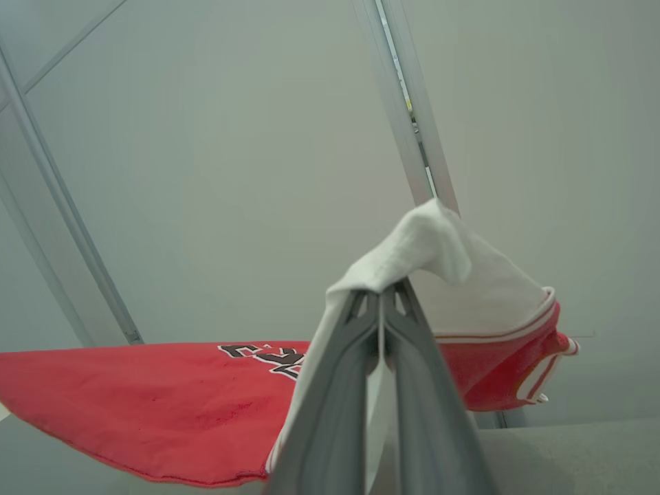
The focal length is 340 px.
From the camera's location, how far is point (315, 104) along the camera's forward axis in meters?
0.637

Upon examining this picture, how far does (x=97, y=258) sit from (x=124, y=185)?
25.9 centimetres

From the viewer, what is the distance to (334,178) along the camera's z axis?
65.7cm

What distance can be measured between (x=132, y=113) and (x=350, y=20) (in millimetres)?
556

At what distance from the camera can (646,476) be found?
28.8cm

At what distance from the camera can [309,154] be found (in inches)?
26.28

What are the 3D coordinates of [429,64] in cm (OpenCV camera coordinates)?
(16.5, -30.4, 54.2)

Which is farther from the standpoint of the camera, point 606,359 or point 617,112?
point 606,359

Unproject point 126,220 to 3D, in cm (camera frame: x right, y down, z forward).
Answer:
(-52.0, -7.0, 92.4)

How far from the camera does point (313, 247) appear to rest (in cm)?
71.7

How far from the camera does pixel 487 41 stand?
1.633 feet

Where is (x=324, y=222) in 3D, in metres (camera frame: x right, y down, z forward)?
(-0.009, -0.051, 0.691)

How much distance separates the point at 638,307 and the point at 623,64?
1.262 feet

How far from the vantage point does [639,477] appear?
0.953ft

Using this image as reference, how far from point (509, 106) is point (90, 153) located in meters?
0.984

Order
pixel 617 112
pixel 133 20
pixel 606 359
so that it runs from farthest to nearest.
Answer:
1. pixel 133 20
2. pixel 606 359
3. pixel 617 112

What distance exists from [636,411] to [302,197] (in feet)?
2.441

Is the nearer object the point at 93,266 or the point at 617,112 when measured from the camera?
the point at 617,112

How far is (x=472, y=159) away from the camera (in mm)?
551

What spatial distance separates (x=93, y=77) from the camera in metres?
0.846

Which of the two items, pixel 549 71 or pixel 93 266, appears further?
pixel 93 266

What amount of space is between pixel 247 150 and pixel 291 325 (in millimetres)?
396

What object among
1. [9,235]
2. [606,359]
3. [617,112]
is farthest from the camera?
[9,235]
